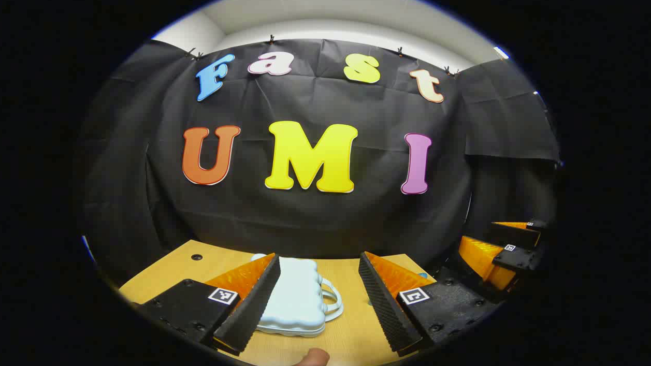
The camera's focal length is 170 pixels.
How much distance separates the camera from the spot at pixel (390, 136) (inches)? 23.7 in
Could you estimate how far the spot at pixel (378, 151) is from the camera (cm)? 60.1 cm
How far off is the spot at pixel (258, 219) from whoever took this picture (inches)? 22.7 in
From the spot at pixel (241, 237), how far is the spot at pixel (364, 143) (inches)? 25.5 in
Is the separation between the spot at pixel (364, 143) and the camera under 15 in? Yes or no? no
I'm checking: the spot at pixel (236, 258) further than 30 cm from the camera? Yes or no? yes
